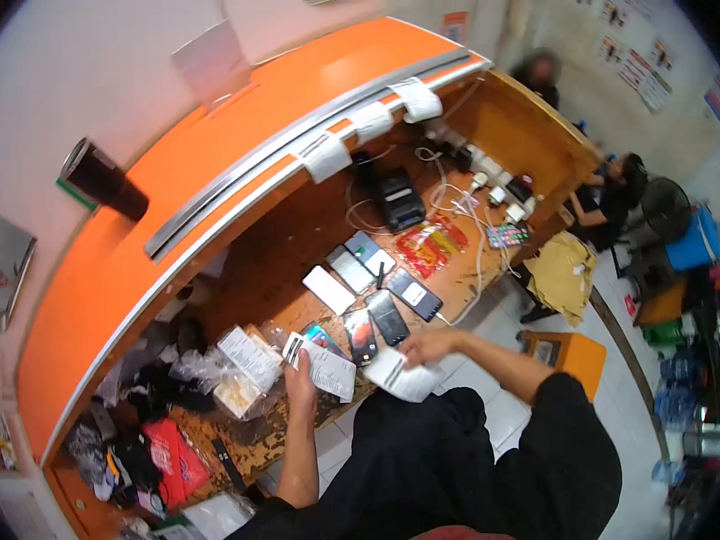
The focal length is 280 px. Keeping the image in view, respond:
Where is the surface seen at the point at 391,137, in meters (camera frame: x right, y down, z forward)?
(0.114, -0.470, 0.897)

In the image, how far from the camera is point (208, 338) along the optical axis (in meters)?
0.78

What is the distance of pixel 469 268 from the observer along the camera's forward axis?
2.592 feet

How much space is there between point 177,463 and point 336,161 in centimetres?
105.0

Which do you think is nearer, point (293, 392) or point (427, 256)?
point (293, 392)

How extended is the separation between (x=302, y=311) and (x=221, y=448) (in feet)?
1.77

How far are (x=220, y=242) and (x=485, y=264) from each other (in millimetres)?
748

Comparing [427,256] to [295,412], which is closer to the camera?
[295,412]

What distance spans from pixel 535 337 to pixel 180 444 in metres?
1.66

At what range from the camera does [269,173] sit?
439 millimetres

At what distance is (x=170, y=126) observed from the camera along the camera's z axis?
51.4 centimetres

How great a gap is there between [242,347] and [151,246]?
363 millimetres

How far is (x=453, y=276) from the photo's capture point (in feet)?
2.58

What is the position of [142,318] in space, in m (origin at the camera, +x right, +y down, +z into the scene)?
(-0.419, 0.091, 0.405)

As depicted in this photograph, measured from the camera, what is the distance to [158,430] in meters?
0.66

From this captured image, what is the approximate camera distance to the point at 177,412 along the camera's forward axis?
697 millimetres

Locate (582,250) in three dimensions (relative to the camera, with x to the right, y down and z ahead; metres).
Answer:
(1.092, -0.102, 1.027)

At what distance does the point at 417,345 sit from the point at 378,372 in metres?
0.10

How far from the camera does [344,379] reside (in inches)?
21.23

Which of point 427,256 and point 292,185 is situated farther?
point 427,256

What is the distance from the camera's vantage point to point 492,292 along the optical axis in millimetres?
1494
